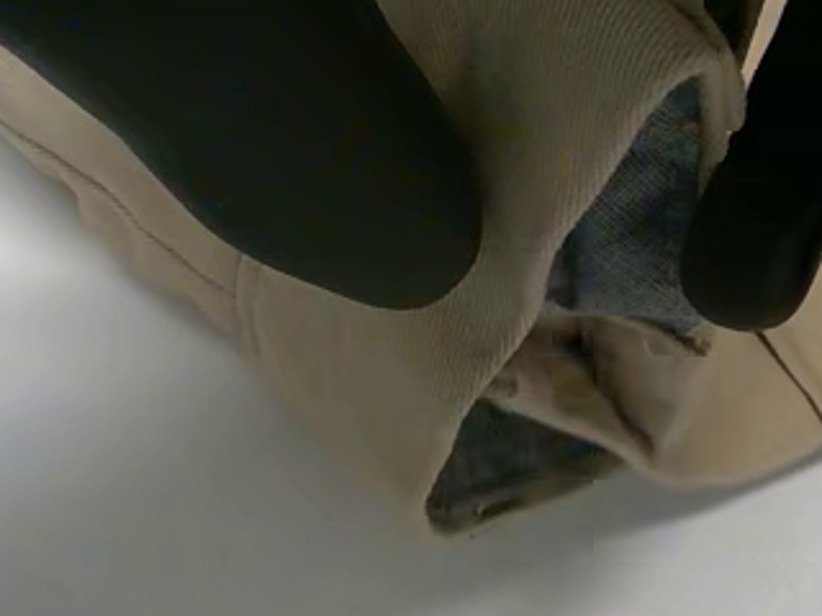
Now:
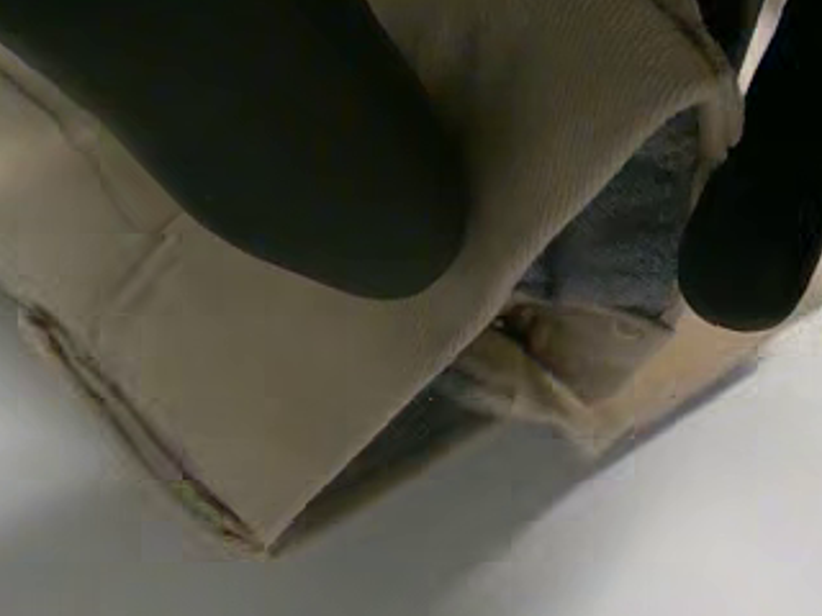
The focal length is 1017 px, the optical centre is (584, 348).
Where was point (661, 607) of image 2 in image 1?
out of view
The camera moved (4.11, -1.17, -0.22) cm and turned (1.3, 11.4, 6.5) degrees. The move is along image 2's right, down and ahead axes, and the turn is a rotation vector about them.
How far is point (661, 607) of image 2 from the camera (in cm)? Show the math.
Match in image 1: out of view, so can't triangulate
Estimated depth ≈ 28.4 cm
